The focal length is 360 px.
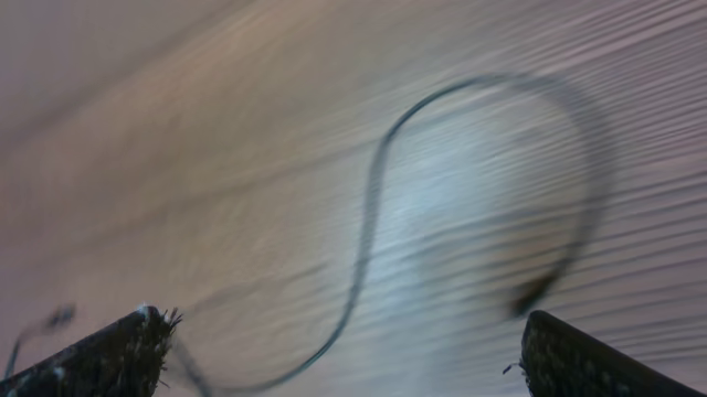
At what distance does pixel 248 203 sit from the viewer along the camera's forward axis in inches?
12.94

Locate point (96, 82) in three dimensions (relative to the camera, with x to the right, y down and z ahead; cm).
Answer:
(-28.5, -12.9, 39.9)

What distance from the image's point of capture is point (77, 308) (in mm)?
404

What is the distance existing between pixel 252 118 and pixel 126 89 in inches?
6.56

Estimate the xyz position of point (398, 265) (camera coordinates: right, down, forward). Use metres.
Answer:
(0.038, 0.054, 0.281)

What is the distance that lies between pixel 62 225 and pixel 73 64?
18.6 centimetres

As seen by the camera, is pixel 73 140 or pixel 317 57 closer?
pixel 317 57

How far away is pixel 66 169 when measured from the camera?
1.360ft

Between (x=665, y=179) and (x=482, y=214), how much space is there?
4.43 inches

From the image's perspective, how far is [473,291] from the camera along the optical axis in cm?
26.2

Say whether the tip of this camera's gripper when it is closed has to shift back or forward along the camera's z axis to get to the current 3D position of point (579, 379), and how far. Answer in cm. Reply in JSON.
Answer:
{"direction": "back", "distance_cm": 2.1}

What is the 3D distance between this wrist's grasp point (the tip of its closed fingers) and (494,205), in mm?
196

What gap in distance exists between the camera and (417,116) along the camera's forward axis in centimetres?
27.8

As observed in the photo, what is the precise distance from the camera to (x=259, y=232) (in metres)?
0.325

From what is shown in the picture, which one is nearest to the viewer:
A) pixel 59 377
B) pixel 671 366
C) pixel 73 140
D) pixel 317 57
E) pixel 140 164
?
pixel 59 377

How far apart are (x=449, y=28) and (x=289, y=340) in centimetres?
28.7

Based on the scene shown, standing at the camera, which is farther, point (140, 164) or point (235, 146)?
point (140, 164)

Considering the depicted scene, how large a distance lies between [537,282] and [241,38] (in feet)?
1.064

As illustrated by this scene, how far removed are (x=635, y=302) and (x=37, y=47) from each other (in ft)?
2.098

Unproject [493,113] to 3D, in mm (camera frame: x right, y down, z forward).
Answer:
(104, -61, 260)

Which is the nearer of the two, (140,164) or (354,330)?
(354,330)

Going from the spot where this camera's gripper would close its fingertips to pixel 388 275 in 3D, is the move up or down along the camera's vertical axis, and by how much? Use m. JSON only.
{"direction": "down", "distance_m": 0.027}

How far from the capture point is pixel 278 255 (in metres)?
0.317

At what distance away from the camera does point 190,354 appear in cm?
34.9

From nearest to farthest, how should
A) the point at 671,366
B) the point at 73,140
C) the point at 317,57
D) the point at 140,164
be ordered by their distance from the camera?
the point at 671,366 → the point at 317,57 → the point at 140,164 → the point at 73,140

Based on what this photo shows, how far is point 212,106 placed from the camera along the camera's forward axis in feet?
1.129

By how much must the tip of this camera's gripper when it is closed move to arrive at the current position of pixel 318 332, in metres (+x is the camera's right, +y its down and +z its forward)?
(-0.027, 0.080, 0.208)
